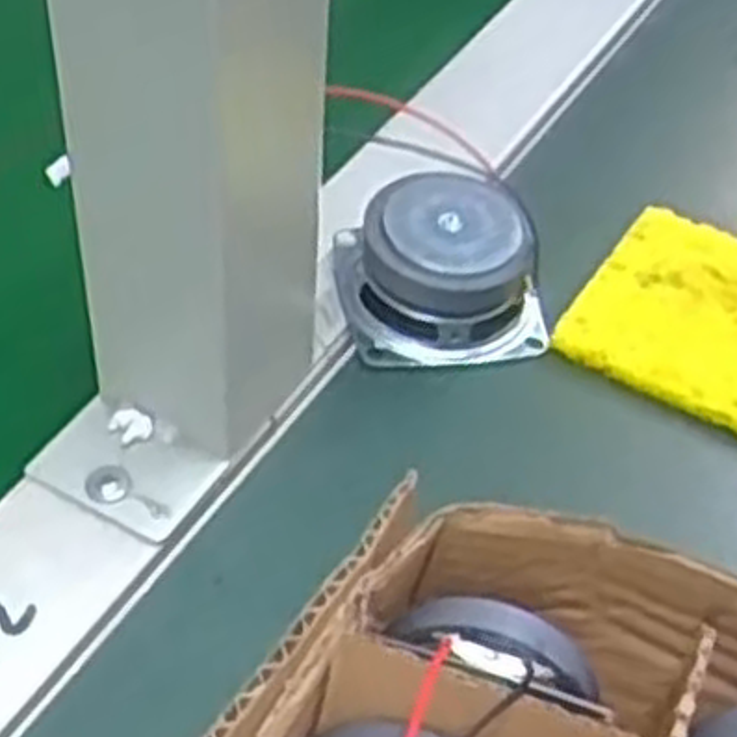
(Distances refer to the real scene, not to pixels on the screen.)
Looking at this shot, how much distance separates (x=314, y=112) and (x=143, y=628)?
0.117 meters

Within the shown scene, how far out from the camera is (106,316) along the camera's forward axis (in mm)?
309

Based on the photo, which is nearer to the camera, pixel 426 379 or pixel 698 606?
pixel 698 606

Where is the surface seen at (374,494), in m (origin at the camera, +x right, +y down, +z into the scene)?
(0.001, 0.031, 0.322)

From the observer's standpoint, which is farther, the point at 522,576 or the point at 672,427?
the point at 672,427

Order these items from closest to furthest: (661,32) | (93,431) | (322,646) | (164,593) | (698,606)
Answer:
(322,646) < (698,606) < (164,593) < (93,431) < (661,32)

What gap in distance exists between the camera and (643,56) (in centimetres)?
44.8

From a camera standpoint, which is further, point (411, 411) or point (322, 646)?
point (411, 411)

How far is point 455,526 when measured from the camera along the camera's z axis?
0.250 metres

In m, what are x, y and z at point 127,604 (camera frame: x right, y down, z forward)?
(-0.053, 0.051, 0.288)

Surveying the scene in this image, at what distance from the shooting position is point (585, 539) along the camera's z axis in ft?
0.831

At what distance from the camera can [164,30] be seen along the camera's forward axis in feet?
0.828

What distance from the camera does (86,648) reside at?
0.281 meters

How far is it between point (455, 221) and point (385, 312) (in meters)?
0.030

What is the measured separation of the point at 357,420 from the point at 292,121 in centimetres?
8.6

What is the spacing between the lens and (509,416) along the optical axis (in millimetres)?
342

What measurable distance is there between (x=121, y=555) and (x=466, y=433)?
0.094 metres

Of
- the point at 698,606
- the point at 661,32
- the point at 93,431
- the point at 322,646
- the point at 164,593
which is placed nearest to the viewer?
the point at 322,646

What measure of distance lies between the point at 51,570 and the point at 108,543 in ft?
0.047

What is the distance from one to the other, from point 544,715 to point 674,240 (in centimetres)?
18.7

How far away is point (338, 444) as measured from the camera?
12.93 inches

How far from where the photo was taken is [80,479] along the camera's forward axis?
12.27 inches

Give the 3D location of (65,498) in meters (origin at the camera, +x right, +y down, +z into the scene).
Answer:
(-0.071, 0.030, 0.309)
